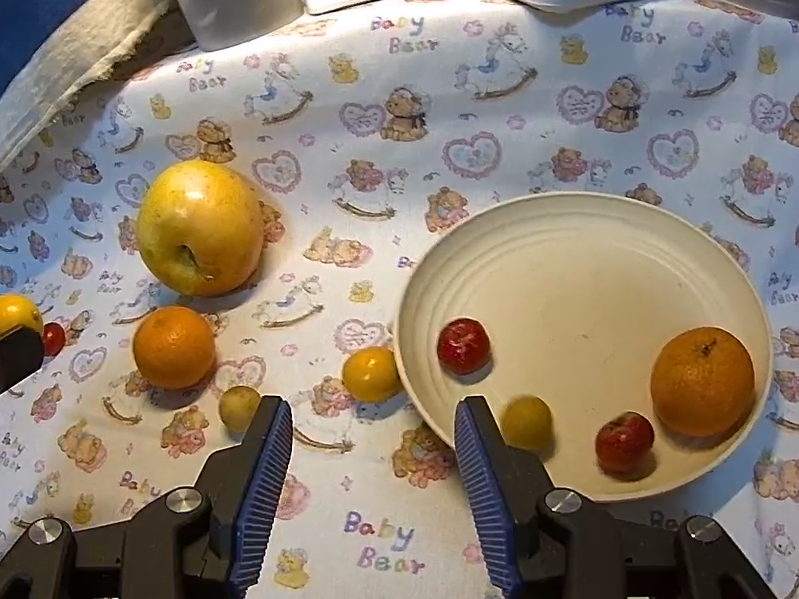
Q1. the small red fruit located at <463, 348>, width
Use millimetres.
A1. 26 millimetres.

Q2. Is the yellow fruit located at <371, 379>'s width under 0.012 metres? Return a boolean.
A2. False

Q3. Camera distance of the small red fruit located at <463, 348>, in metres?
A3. 0.223 metres.

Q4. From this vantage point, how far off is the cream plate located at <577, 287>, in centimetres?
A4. 25.4 centimetres.

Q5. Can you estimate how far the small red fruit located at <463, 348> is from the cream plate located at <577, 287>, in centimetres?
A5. 8.3 centimetres.

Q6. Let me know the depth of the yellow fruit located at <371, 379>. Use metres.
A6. 0.224 metres.

